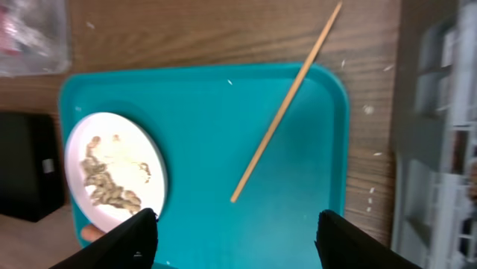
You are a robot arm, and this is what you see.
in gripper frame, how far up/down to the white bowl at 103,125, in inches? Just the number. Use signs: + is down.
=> 2.6
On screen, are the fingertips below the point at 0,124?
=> yes
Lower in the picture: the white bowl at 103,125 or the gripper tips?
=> the gripper tips
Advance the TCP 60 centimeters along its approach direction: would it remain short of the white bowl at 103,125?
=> no
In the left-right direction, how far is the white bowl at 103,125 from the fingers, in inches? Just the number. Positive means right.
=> -7.9
